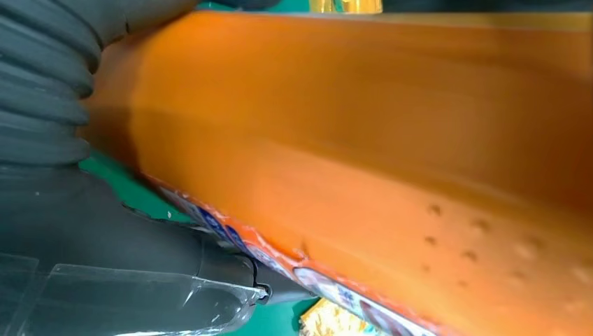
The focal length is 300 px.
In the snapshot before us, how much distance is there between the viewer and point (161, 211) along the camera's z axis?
232mm

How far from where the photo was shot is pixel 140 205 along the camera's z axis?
22.2 centimetres

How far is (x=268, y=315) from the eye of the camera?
336mm
